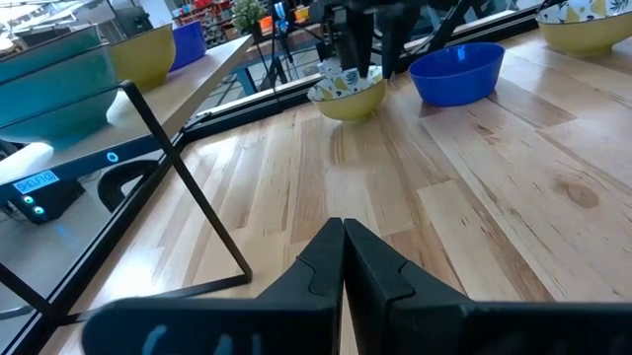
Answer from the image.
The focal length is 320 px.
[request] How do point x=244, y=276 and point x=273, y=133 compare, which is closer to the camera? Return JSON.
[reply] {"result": "point x=244, y=276"}
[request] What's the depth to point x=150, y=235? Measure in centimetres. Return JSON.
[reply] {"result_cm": 38.7}
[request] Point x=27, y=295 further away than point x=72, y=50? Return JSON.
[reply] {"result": true}
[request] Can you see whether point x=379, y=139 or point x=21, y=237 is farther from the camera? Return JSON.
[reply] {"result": "point x=21, y=237"}
